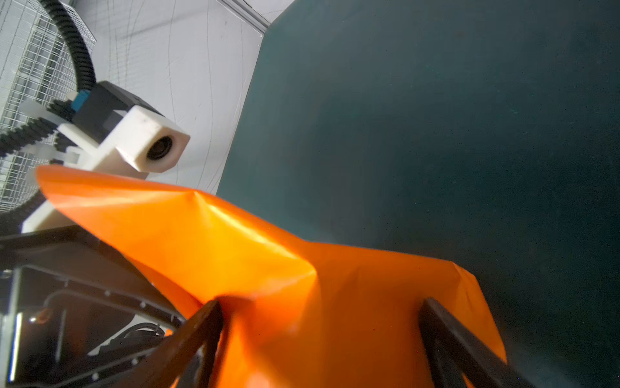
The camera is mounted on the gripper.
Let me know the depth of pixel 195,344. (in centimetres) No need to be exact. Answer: ~8 centimetres
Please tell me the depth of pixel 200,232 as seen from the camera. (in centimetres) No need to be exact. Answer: ~8 centimetres
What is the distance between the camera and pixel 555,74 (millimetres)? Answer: ~136 millimetres
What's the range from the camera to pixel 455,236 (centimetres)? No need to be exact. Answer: ~15 centimetres
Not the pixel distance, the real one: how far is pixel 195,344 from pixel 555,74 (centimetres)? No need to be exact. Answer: ~24 centimetres
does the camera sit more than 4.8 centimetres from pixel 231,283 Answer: yes
